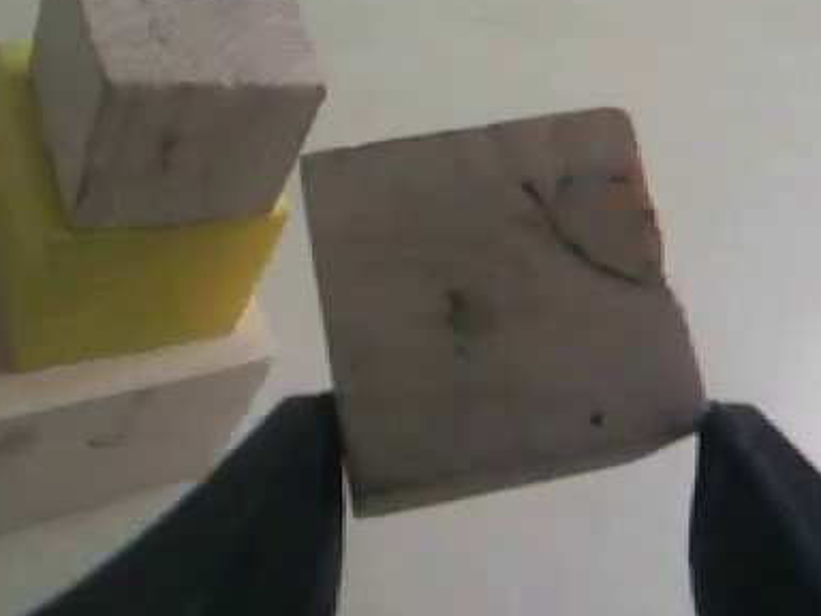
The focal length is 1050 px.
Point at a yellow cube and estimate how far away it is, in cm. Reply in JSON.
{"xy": [118, 266], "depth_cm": 26.3}
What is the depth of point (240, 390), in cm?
32.5
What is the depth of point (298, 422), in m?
0.110
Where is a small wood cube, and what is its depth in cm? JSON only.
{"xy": [488, 296], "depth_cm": 11.3}
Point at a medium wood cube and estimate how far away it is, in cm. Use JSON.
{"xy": [169, 60], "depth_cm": 22.3}
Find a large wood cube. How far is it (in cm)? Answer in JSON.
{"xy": [97, 405], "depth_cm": 29.2}
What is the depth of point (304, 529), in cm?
10.1
